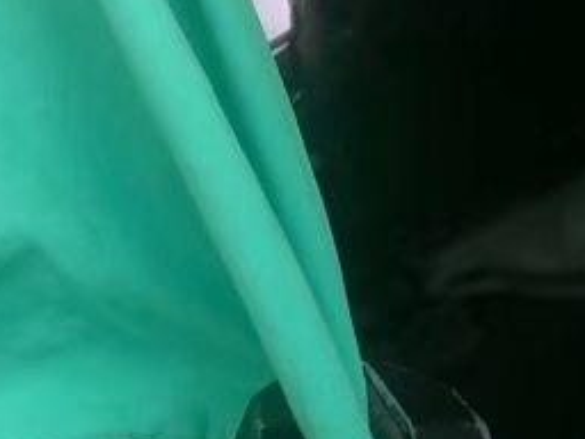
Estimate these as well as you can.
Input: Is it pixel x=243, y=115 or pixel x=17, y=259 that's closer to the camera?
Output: Pixel x=243, y=115
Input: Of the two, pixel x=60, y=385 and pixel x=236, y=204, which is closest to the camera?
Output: Pixel x=236, y=204
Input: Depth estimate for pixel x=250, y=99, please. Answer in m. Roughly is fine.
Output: ~0.08 m
